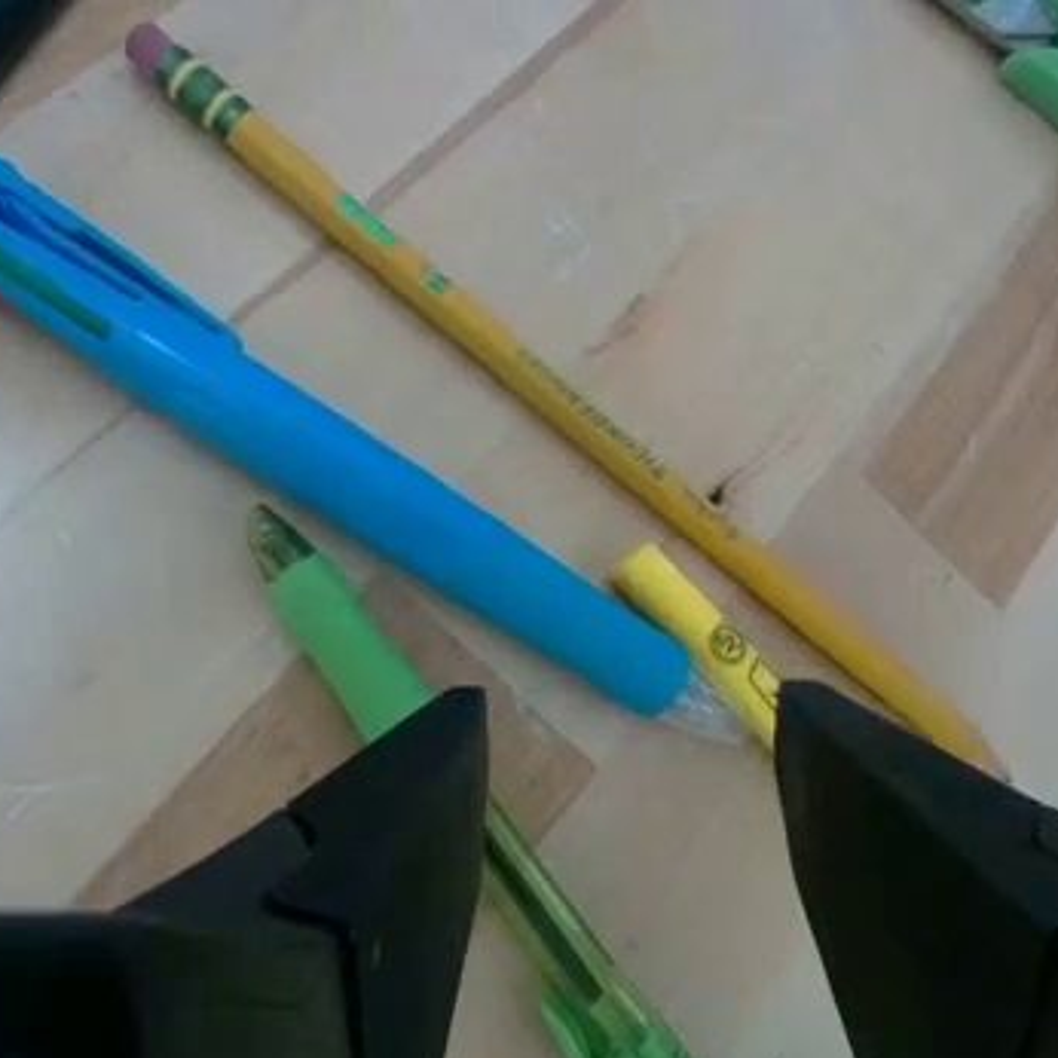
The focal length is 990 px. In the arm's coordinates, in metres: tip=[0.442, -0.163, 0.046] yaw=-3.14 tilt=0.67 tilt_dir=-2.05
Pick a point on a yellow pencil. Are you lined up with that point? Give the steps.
Yellow pencil: at (506, 347)
Going straight down, the gripper lands at: (505, 752)
Gap right in the image ≈ -0.003 m
Gap up in the image ≈ 0.065 m
Image right, in the arm's axes = (cos(yaw), sin(yaw)) = (cos(-3.14), sin(-3.14)) = (-1.000, -0.002)
Image up, in the arm's axes = (-sin(yaw), cos(yaw)) = (0.002, -1.000)
Move = gap right × image right + gap up × image up = -0.003 × (-1.000, -0.002) + 0.065 × (0.002, -1.000) = (0.003, -0.065) m
Target = tip + move = (0.442, -0.163) + (0.003, -0.065) = (0.445, -0.228) m
Distance to move = √(0.003² + (-0.065)²) = 0.065 m
Lined up (within 0.02 m)? 0.065 ≥ 0.02, so no
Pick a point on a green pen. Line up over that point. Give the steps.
Green pen: at (365, 662)
Going straight down, the gripper lands at: (505, 752)
Gap right in the image ≈ -0.024 m
Gap up in the image ≈ 0.012 m
Image right, in the arm's axes = (cos(yaw), sin(yaw)) = (cos(-3.14), sin(-3.14)) = (-1.000, -0.002)
Image up, in the arm's axes = (-sin(yaw), cos(yaw)) = (0.002, -1.000)
Move = gap right × image right + gap up × image up = -0.024 × (-1.000, -0.002) + 0.012 × (0.002, -1.000) = (0.024, -0.012) m
Target = tip + move = (0.442, -0.163) + (0.024, -0.012) = (0.466, -0.175) m
Distance to move = √(0.024² + (-0.012)²) = 0.027 m
Lined up before moving (within 0.02 m)? 0.027 ≥ 0.02, so no
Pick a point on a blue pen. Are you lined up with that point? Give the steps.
Blue pen: at (282, 444)
Going straight down, the gripper lands at: (505, 752)
Gap right in the image ≈ -0.038 m
Gap up in the image ≈ 0.042 m
Image right, in the arm's axes = (cos(yaw), sin(yaw)) = (cos(-3.14), sin(-3.14)) = (-1.000, -0.002)
Image up, in the arm's axes = (-sin(yaw), cos(yaw)) = (0.002, -1.000)
Move = gap right × image right + gap up × image up = -0.038 × (-1.000, -0.002) + 0.042 × (0.002, -1.000) = (0.038, -0.042) m
Target = tip + move = (0.442, -0.163) + (0.038, -0.042) = (0.480, -0.205) m
Distance to move = √(0.038² + (-0.042)²) = 0.057 m
Lined up (within 0.02 m)? 0.057 ≥ 0.02, so no
